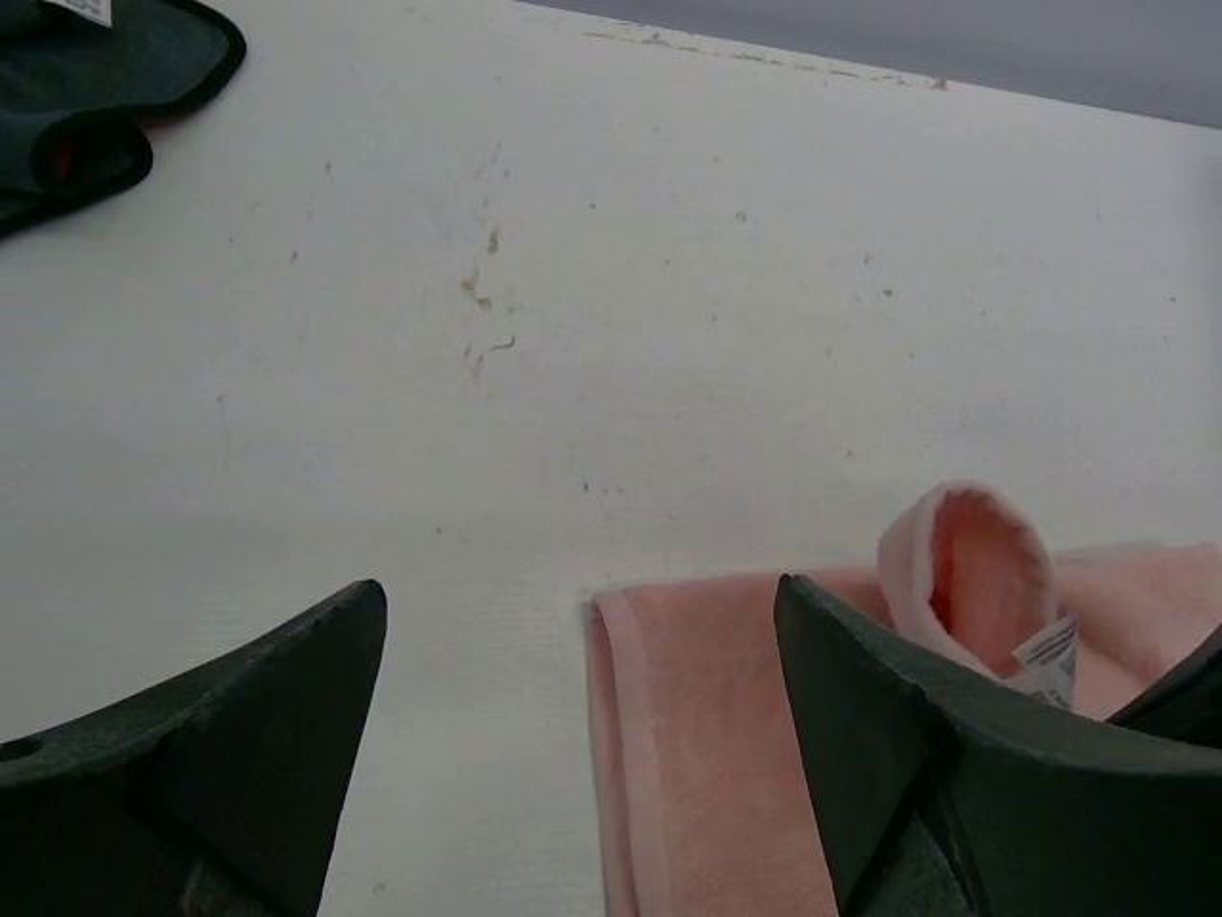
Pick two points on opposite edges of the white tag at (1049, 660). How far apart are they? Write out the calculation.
True span ≈ 1.8 cm
Opposite edges: (1014, 658), (1073, 662)
Span in pixels = √((1073 - 1014)² + (662 - 658)²) = 59 px
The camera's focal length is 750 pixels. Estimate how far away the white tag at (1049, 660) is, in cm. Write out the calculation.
Depth = focal length × true span / span in pixels = 750 × 1.8 / 59 = 22.9 cm
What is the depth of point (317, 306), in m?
0.388
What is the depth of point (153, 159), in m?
0.395
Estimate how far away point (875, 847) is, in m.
0.094
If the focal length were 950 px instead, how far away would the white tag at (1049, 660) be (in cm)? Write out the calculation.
Depth = focal length × true span / span in pixels = 950 × 1.8 / 59 = 29.0 cm
